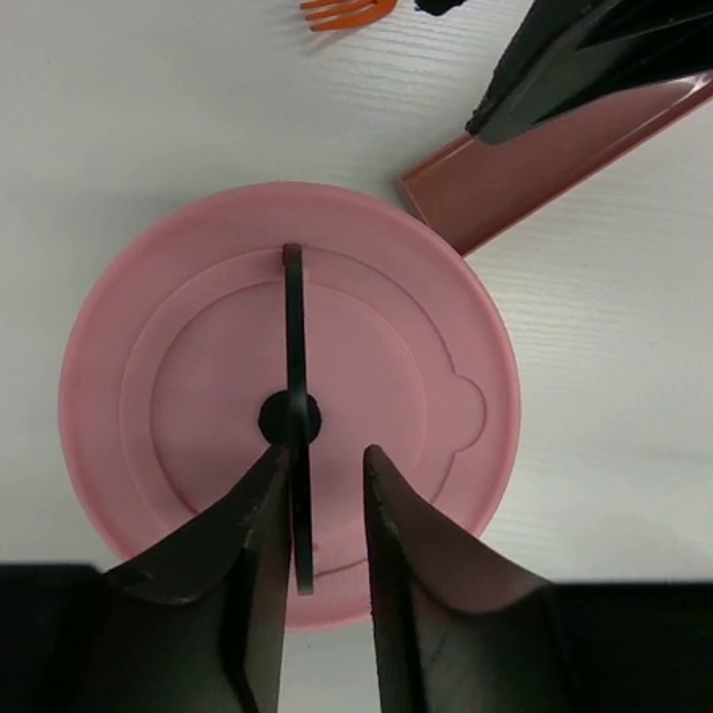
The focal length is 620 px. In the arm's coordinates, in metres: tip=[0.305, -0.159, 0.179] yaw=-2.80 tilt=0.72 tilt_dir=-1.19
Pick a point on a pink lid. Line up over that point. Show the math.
Pink lid: at (175, 362)
Where the gripper would land: (327, 443)
Gap right in the picture: about -0.039 m
Gap up in the picture: about 0.024 m
Picture right, in the arm's axes = (cos(yaw), sin(yaw)) = (cos(-2.80), sin(-2.80)) = (-0.942, -0.335)
Picture up, in the arm's axes = (-sin(yaw), cos(yaw)) = (0.335, -0.942)
Move = gap right * picture right + gap up * picture up = -0.039 * (-0.942, -0.335) + 0.024 * (0.335, -0.942) = (0.045, -0.010) m
Target = tip + move = (0.305, -0.159) + (0.045, -0.010) = (0.350, -0.169) m
Length of the move = sqrt(0.045^2 + (-0.010)^2) = 0.046 m
Lined up before the move (within 0.02 m)? 0.046 >= 0.02, so no
